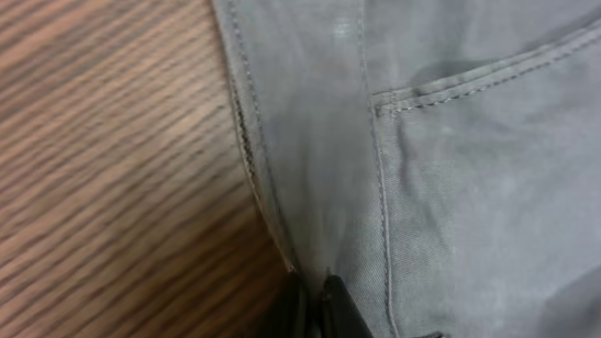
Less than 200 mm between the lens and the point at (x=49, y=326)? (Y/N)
Y
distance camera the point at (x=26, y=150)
102 mm
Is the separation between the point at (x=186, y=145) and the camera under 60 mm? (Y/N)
N
